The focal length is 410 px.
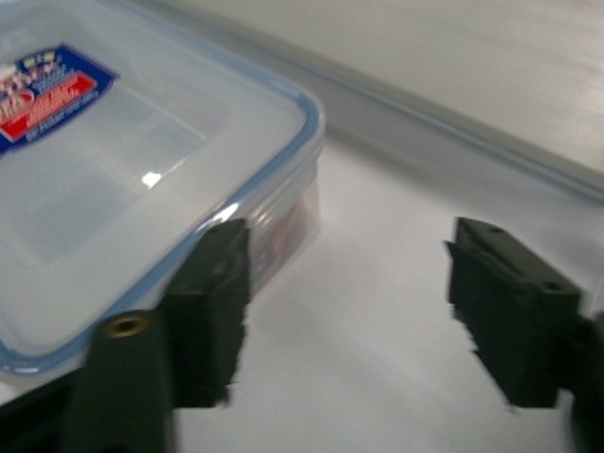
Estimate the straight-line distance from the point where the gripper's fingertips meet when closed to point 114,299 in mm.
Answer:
66

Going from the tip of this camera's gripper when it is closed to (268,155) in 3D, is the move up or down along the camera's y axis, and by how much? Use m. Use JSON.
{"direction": "up", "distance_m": 0.030}

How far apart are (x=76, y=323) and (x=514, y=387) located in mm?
106

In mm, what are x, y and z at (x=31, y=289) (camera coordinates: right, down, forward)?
(-76, 18, 117)

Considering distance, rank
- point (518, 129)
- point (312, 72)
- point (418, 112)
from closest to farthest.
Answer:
point (518, 129), point (418, 112), point (312, 72)

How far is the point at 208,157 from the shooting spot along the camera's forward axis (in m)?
0.14

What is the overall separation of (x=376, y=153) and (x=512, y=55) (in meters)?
0.10

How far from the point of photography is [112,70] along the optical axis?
16.7 cm

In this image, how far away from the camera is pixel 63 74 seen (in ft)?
0.55

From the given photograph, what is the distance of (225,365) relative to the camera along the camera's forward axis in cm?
7.6

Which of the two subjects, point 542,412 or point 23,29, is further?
point 23,29

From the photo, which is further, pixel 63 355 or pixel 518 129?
pixel 518 129

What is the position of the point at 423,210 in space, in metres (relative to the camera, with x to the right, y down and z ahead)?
(0.059, -0.008, 0.194)

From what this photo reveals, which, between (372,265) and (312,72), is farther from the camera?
(312,72)

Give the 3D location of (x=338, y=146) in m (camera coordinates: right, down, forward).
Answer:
(0.020, -0.044, 0.223)

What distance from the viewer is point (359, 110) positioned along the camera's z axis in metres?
0.23

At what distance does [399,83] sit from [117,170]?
0.15 metres

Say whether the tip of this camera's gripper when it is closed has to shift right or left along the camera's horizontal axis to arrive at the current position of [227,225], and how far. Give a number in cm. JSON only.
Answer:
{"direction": "left", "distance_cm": 3.0}

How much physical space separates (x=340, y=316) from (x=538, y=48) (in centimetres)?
19.0

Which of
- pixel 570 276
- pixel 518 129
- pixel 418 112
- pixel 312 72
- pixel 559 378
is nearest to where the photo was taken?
pixel 559 378

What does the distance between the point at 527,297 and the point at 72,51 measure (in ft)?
0.63

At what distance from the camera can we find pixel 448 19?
0.25 metres

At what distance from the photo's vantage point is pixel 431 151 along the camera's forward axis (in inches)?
8.38

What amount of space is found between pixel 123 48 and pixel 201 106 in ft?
0.18

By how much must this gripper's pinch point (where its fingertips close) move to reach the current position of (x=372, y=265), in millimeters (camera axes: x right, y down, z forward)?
(19, 11, 70)

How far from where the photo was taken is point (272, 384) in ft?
0.53

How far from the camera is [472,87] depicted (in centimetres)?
21.4
